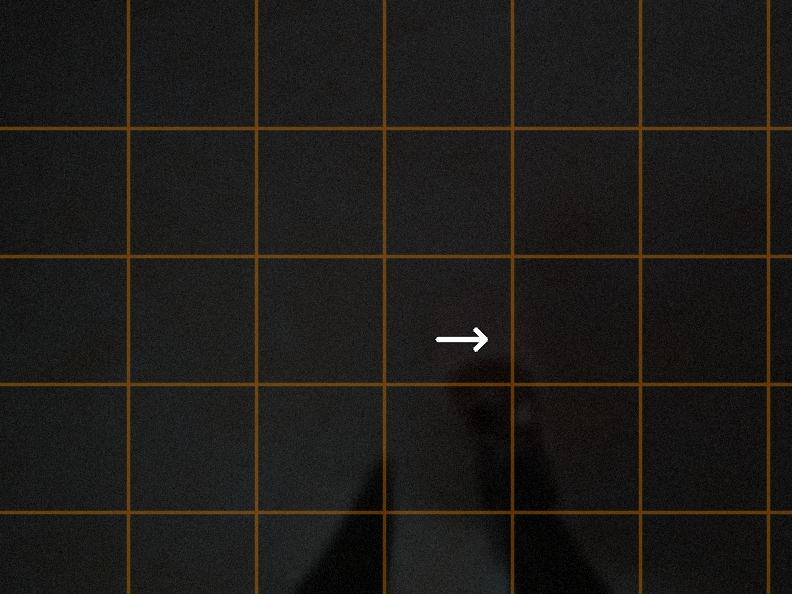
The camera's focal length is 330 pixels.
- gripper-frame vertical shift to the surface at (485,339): up 2.0 in
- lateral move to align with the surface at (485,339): right 0.3 in
